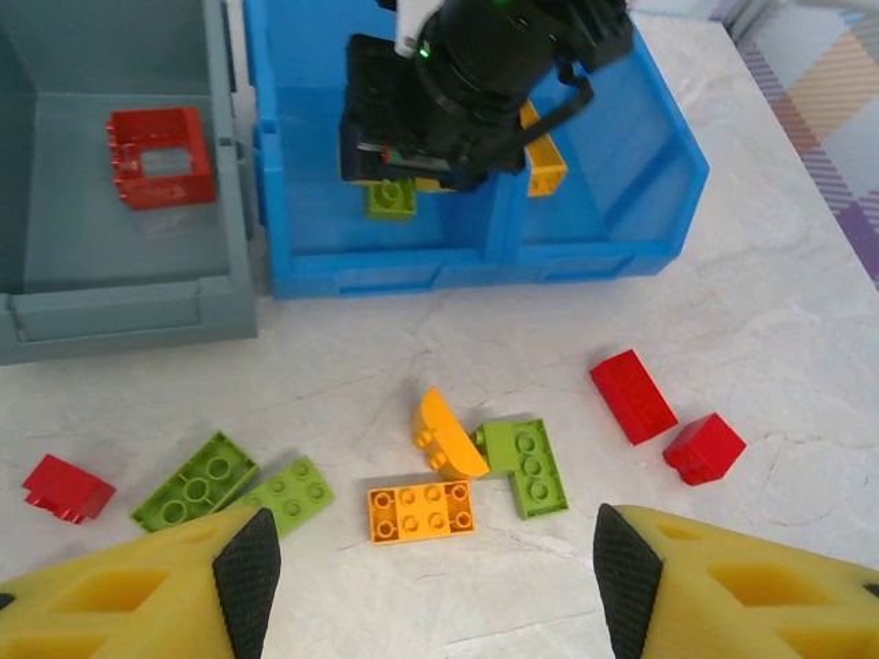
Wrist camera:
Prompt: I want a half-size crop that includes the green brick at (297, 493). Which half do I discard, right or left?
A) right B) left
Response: A)

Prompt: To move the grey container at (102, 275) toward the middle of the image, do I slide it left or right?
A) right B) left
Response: A)

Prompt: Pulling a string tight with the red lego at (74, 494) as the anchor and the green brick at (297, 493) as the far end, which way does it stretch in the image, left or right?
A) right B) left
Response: A)

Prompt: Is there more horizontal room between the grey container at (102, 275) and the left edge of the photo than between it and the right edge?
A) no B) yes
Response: A)

